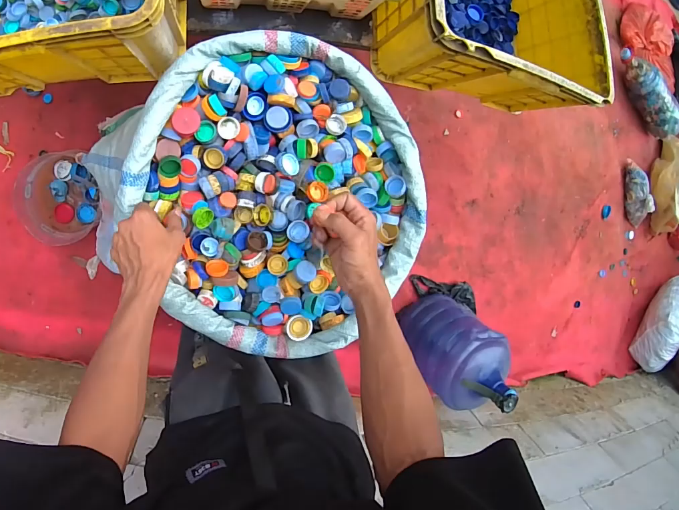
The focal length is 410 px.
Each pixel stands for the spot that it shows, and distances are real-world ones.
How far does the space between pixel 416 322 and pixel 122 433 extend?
104.0 cm

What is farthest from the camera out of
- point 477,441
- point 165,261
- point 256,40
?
point 477,441

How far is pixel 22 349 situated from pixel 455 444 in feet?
4.56

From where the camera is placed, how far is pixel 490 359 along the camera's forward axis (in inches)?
42.34

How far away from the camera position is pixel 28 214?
0.87 m

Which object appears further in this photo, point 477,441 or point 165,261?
point 477,441

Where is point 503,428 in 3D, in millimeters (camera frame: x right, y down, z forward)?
(575, 540, 1184)

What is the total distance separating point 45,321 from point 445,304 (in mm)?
1334

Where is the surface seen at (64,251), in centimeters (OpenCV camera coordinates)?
(-85.2, -1.0, 107.1)

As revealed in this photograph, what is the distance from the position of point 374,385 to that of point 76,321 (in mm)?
1115

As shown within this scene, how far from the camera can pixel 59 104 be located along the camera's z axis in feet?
3.18

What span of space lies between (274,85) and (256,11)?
27.8 cm

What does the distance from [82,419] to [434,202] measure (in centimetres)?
127.2

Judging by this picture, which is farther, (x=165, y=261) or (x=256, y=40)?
(x=256, y=40)

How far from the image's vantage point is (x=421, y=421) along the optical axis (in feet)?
1.35

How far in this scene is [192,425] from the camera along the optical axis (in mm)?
534

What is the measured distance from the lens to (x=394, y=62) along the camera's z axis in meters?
0.73

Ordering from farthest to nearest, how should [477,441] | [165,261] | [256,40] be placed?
1. [477,441]
2. [256,40]
3. [165,261]

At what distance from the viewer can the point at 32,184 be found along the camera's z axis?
881 millimetres

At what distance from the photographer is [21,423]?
2.390 ft

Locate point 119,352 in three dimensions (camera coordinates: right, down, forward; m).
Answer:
(-0.220, 0.103, 0.367)

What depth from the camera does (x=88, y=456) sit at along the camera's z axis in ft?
0.97
